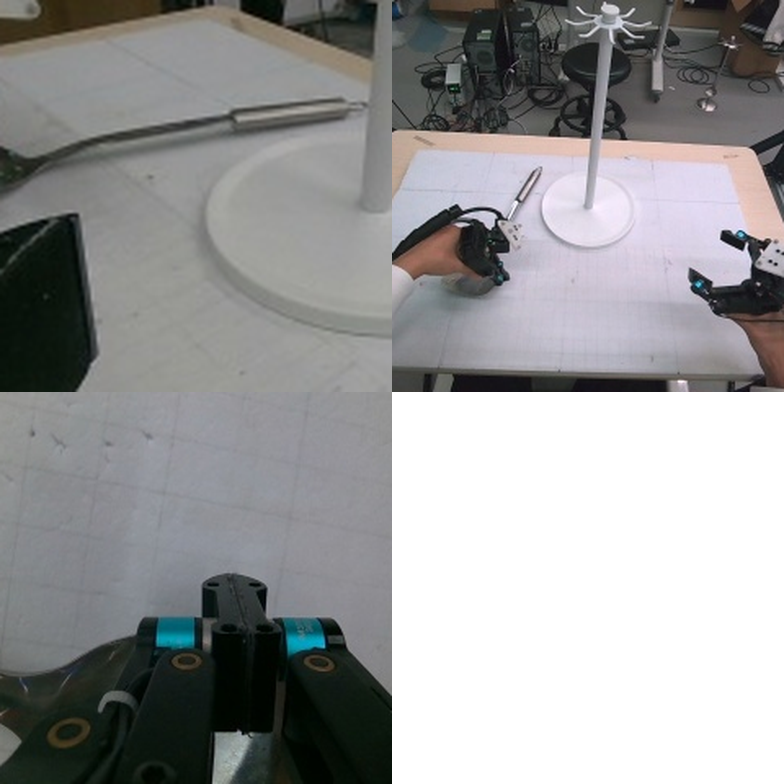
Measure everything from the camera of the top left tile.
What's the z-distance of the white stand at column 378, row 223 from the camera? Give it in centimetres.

36.6 centimetres

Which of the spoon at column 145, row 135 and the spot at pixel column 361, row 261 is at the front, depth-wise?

the spot at pixel column 361, row 261

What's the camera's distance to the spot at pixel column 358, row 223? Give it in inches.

14.5 inches

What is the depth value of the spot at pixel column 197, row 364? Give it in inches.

11.8 inches

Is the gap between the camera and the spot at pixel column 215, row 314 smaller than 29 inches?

yep

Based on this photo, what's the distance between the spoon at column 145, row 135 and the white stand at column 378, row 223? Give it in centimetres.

20.2 centimetres

